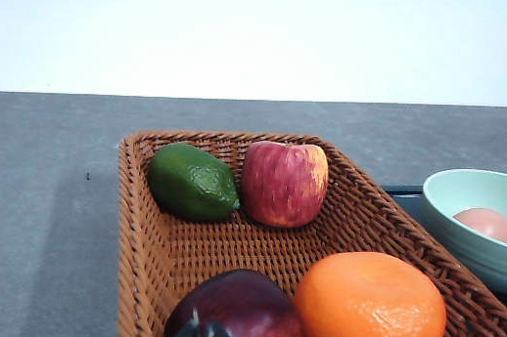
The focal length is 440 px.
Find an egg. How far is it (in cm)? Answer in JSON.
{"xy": [485, 221], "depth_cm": 39.2}
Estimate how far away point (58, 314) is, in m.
0.29
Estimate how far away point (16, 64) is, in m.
0.65
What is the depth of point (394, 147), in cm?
60.5
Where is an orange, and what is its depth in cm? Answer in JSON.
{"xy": [373, 314], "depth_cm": 21.5}
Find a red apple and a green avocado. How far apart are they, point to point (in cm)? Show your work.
Red apple: at (284, 175), depth ≈ 33.7 cm
Green avocado: at (192, 184), depth ≈ 34.8 cm
Gap across the image ≈ 7.0 cm
Depth gap = 34.8 - 33.7 = 1.1 cm
Distance = √(gap across the image² + depth gap²) = √(7.0² + 1.1²) = 7.1 cm
